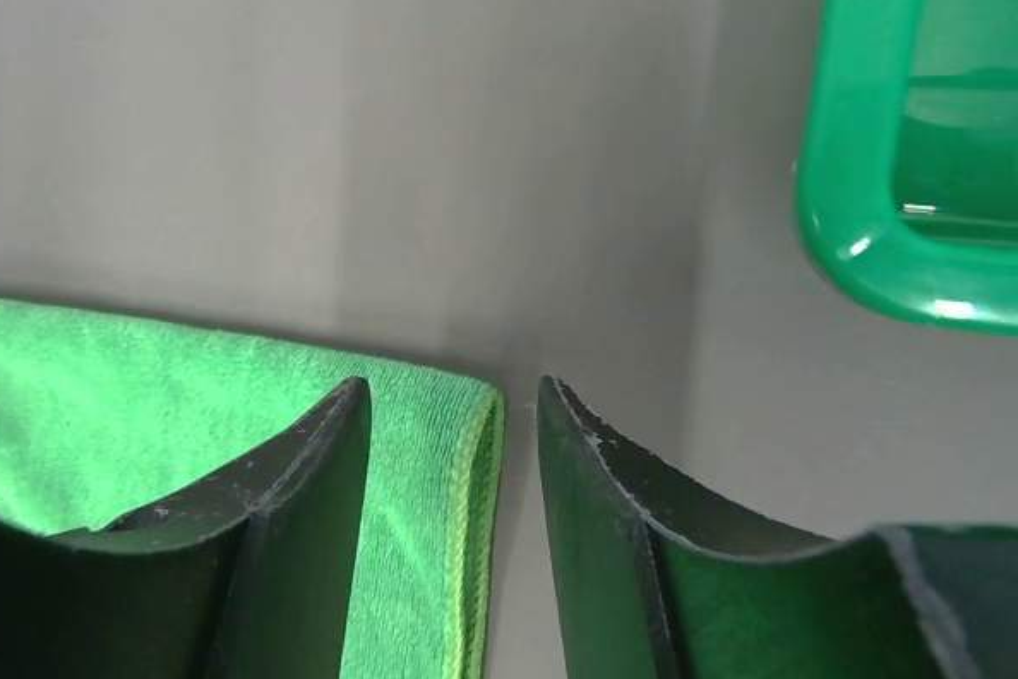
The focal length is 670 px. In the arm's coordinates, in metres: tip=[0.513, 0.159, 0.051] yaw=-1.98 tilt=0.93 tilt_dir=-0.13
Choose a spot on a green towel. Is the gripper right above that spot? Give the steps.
Green towel: at (67, 415)
Spot straight below the gripper: (478, 383)
Error right in the image ~ -0.148 m
Error up in the image ~ -0.018 m
Image right, in the arm's axes = (cos(yaw), sin(yaw)) = (cos(-1.98), sin(-1.98)) = (-0.398, -0.917)
Image up, in the arm's axes = (-sin(yaw), cos(yaw)) = (0.917, -0.398)
Move = error right * image right + error up * image up = -0.148 * (-0.398, -0.917) + (-0.018) * (0.917, -0.398) = (0.042, 0.143) m
Target = tip + move = (0.513, 0.159) + (0.042, 0.143) = (0.555, 0.302) m
Length of the move = sqrt(0.042**2 + 0.143**2) = 0.149 m
Lined up (within 0.02 m)? 0.149 >= 0.02, so no
